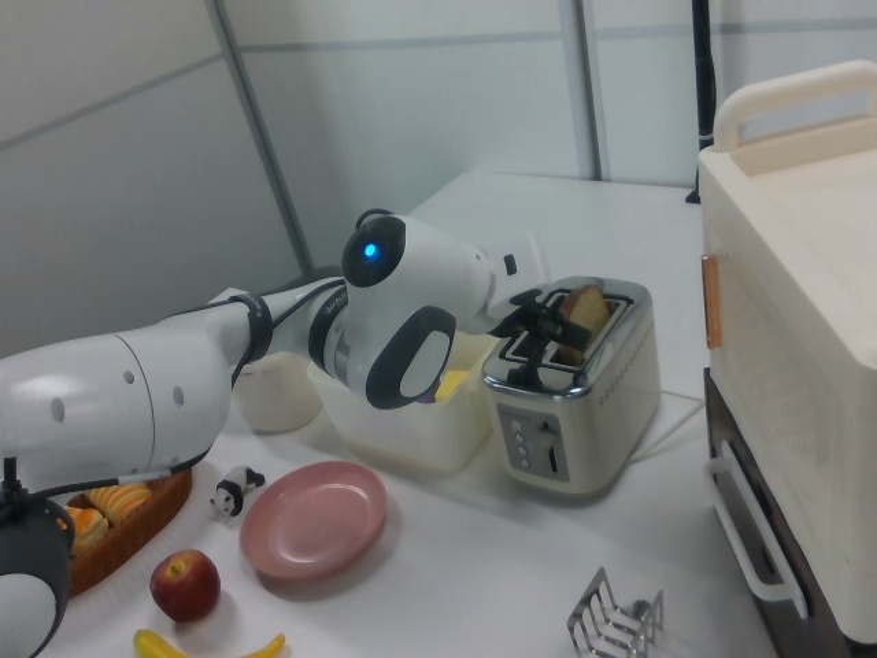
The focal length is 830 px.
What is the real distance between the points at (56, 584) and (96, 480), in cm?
8.5
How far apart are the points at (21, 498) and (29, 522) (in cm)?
1.6
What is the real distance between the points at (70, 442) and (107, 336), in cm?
8.8
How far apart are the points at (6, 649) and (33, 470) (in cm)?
11.0
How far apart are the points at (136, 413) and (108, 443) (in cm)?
2.7
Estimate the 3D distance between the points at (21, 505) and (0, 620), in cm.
6.9
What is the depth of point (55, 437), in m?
0.551
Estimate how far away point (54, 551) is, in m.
0.525
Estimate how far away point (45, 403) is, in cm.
55.0
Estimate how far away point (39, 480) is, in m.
0.551
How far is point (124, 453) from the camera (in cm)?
58.5
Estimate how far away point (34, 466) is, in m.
0.548
